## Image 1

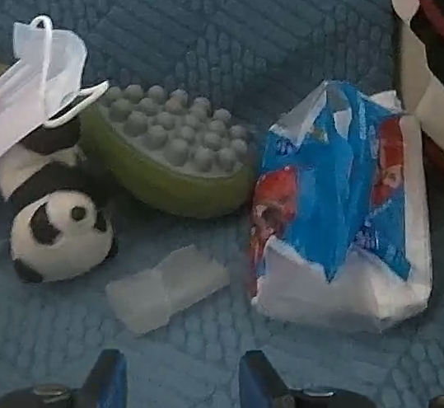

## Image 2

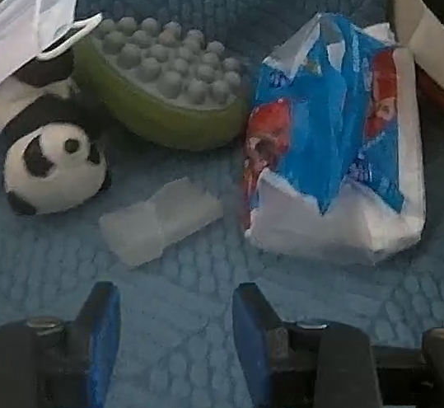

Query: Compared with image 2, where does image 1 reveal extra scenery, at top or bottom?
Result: Top
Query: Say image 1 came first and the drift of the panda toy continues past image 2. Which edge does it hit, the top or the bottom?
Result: The top
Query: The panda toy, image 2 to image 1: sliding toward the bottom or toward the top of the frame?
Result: Toward the bottom
